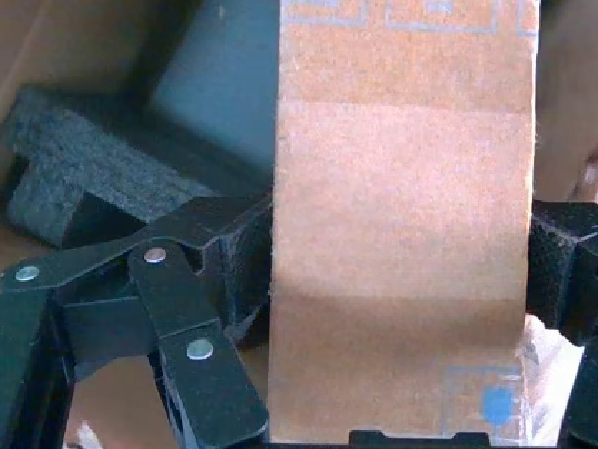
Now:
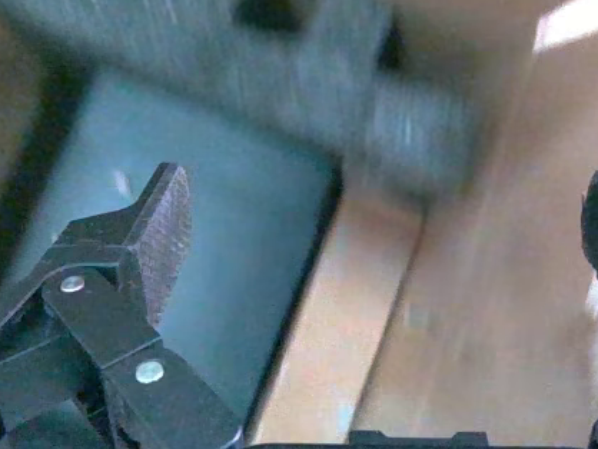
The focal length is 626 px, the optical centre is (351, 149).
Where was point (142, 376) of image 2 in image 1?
on the gripper
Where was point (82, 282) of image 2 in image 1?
on the gripper
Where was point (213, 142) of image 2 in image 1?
out of view
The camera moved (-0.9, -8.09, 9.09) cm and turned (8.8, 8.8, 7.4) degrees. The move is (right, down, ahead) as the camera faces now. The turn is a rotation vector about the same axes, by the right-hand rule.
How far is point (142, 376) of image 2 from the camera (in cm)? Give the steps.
Same point in image 1: it moves with the camera, so can't triangulate
Estimated depth ~ 8.1 cm
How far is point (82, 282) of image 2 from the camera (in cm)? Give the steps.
Same point in image 1: it moves with the camera, so can't triangulate
Estimated depth ~ 10.0 cm
